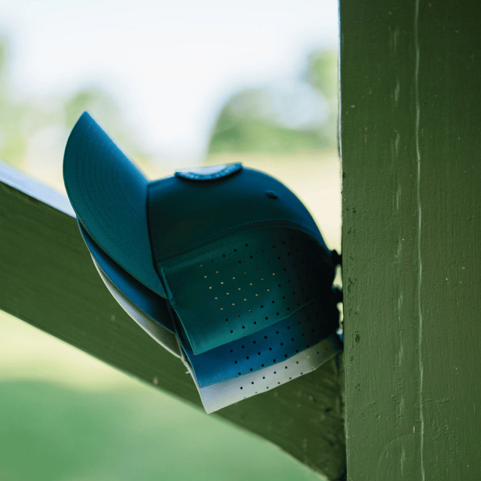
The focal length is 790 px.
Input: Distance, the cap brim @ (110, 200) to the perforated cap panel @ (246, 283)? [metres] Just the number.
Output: 0.146
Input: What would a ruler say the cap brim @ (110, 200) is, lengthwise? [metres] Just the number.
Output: 0.177
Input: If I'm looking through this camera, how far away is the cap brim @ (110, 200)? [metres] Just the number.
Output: 0.725
